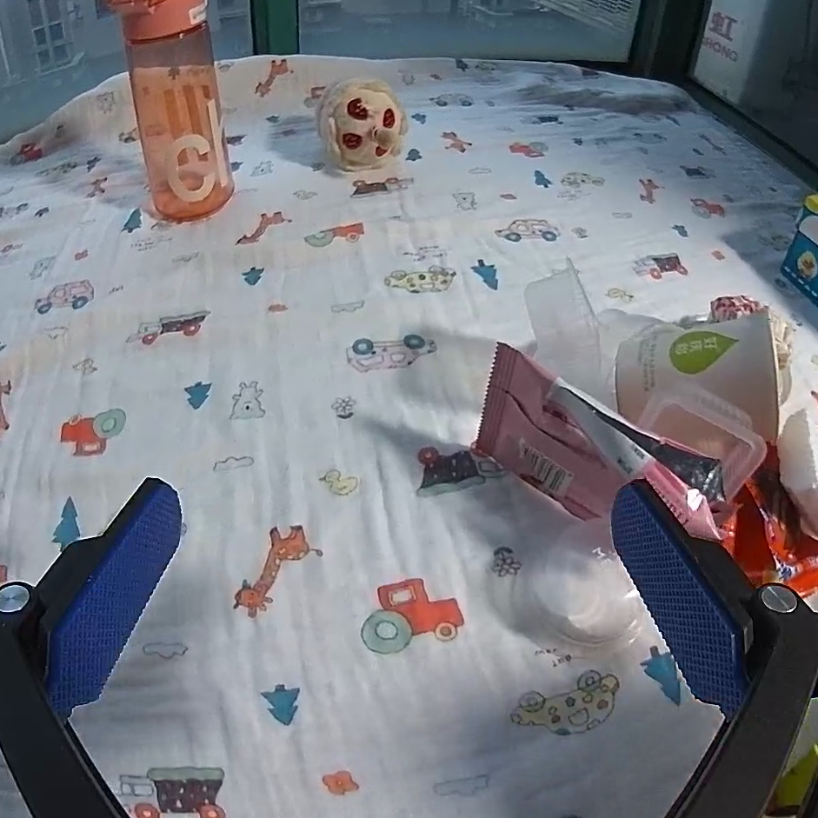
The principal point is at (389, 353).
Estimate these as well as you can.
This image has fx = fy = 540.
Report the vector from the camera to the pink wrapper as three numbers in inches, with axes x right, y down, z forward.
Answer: (2.5, 1.7, 9.0)
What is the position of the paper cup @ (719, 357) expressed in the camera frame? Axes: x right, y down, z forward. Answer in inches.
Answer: (5.9, 0.4, 8.5)
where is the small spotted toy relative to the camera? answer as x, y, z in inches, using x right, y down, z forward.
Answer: (-1.2, -7.2, 17.2)
